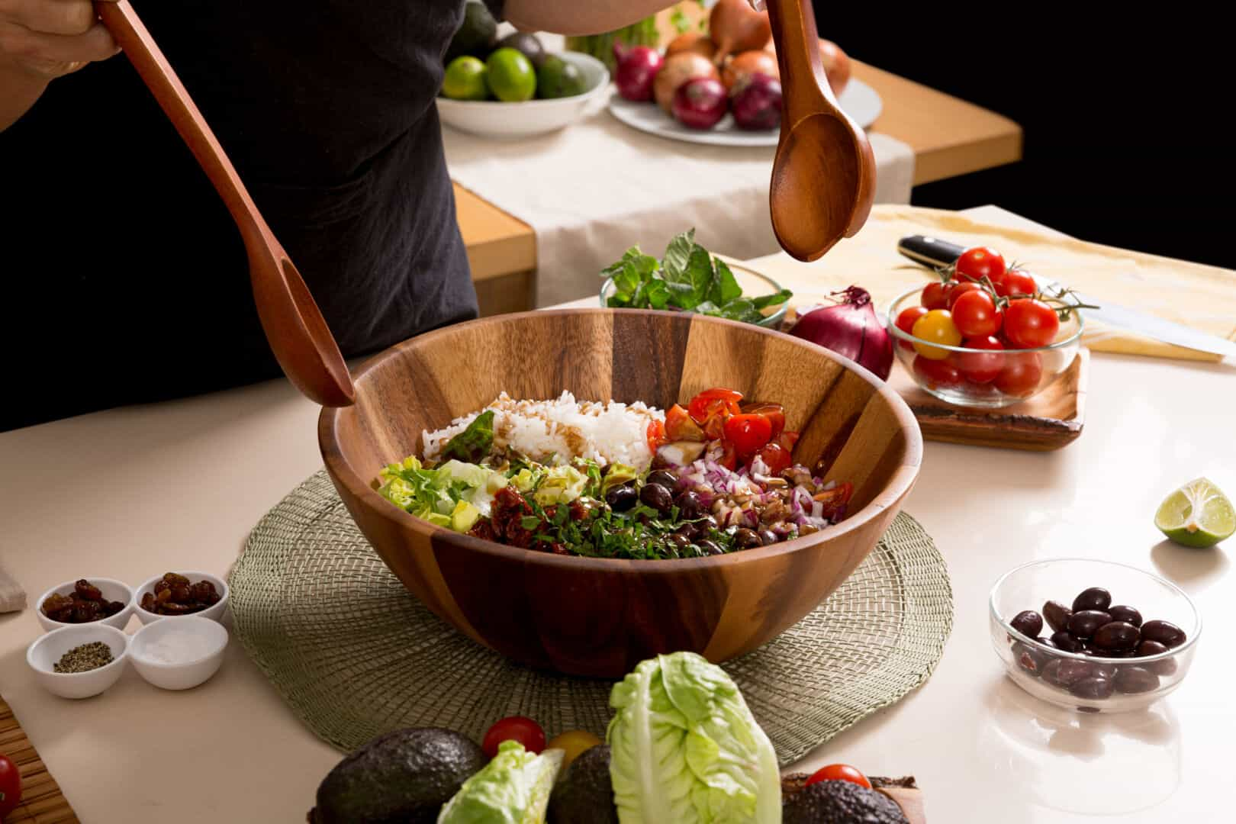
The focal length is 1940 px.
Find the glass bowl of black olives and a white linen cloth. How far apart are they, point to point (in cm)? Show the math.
Glass bowl of black olives: at (1092, 632), depth ~ 98.1 cm
White linen cloth: at (632, 191), depth ~ 177.5 cm
Difference in the image plane ~ 38.7 cm
Depth difference = 177.5 - 98.1 = 79.4 cm
Total distance = sqrt(difference in the image plane**2 + depth difference**2) = sqrt(38.7**2 + 79.4**2) = 88.3 cm
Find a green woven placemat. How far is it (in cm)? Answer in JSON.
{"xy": [470, 683], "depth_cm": 97.1}
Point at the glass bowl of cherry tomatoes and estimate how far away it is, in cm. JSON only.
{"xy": [984, 333], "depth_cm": 121.9}
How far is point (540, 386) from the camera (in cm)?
113.8
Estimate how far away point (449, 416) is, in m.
1.11
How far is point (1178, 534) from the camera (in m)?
1.10
